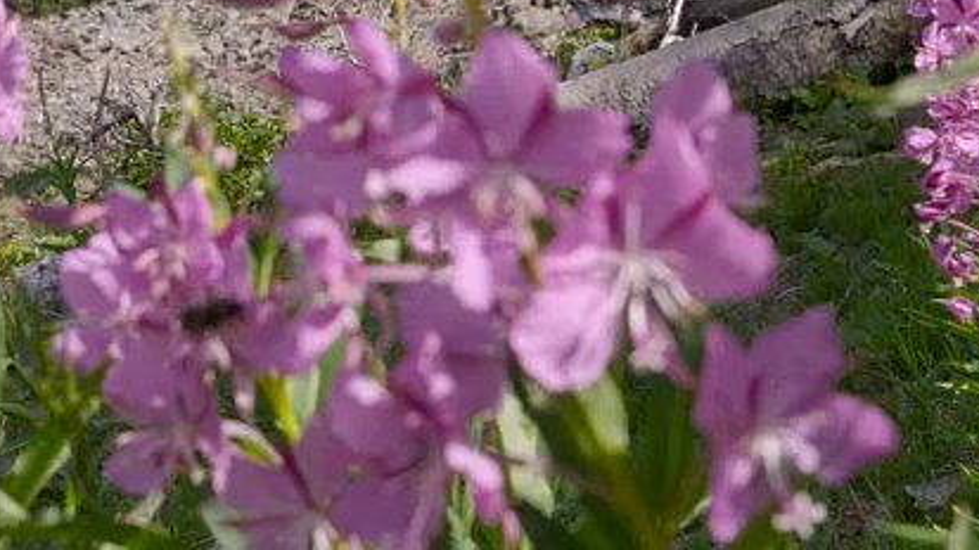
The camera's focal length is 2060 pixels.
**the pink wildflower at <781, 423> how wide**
~1.1 inches

